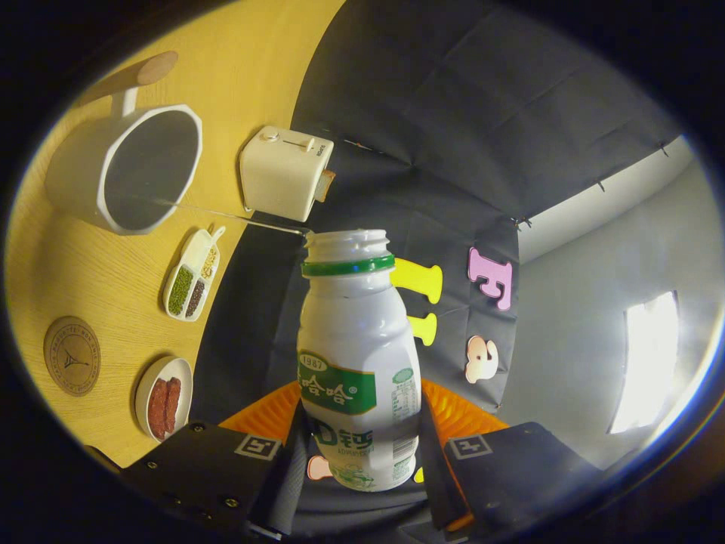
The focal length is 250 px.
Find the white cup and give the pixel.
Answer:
(128, 170)

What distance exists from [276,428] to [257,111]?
55.0cm

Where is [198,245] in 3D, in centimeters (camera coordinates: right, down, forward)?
(-26.8, -5.3, 34.0)

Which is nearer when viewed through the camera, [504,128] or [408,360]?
[408,360]

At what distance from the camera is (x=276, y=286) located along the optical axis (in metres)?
0.784

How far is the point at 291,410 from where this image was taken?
9.4 cm

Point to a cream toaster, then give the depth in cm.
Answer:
[287,172], 45.1 cm

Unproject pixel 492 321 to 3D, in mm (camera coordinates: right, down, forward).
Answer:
(694, 297, 1168)

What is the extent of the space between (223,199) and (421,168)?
3.408 ft

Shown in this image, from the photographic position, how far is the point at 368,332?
86mm

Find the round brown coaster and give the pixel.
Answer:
(72, 356)

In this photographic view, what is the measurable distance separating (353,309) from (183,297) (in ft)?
1.214

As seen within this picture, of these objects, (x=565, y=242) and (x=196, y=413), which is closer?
(x=196, y=413)

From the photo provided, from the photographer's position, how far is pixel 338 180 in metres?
1.025

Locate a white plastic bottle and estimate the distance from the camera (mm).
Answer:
(359, 341), 85 mm

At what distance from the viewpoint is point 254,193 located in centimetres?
52.3

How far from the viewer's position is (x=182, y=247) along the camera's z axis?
30.6 centimetres

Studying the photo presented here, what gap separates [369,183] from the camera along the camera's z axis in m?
1.096

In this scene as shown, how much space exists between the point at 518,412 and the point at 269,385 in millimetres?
2335

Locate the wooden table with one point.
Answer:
[98,280]

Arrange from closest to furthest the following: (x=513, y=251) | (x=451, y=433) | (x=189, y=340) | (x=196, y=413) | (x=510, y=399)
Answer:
(x=451, y=433) < (x=189, y=340) < (x=196, y=413) < (x=513, y=251) < (x=510, y=399)

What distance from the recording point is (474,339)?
3.538 feet
